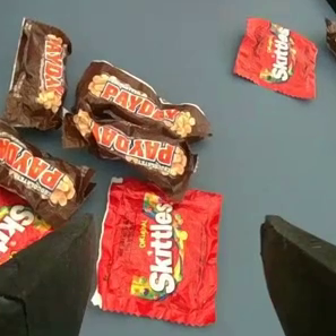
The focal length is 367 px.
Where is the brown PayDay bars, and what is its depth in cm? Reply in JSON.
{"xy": [128, 129], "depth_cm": 23.2}
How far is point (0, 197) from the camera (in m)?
0.211
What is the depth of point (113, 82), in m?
0.254
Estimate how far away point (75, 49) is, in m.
0.294
